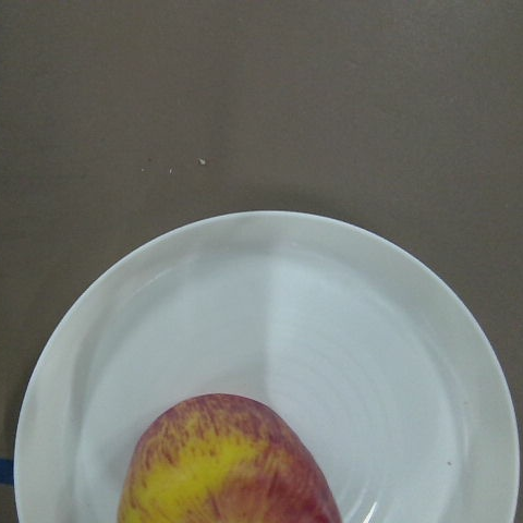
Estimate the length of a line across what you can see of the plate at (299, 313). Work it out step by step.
True span ≈ 16.9 cm
Opposite edges: (36, 367), (499, 367)
Apparent span = 499 - 36 = 463 px
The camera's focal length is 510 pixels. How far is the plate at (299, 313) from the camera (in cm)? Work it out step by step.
Distance from the camera = focal length × true span / apparent span = 510 × 16.9 / 463 = 18.6 cm
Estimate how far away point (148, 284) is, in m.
0.192
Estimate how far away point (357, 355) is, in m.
0.196
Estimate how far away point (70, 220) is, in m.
0.203
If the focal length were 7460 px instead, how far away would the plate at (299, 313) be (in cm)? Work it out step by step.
Distance from the camera = focal length × true span / apparent span = 7460 × 16.9 / 463 = 272.3 cm
